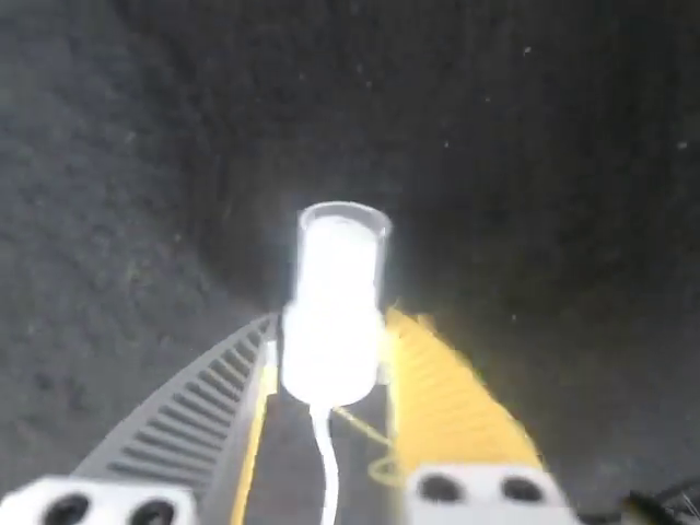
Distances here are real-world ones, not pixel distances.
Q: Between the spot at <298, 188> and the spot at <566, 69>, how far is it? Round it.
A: 6 cm
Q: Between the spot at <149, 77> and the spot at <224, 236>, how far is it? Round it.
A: 4 cm
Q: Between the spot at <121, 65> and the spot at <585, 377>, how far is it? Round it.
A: 15 cm
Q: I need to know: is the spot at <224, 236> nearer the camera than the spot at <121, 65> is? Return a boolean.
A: false
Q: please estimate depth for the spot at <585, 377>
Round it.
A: 16 cm
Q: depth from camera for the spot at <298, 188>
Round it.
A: 11 cm
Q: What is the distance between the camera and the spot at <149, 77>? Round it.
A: 9 cm
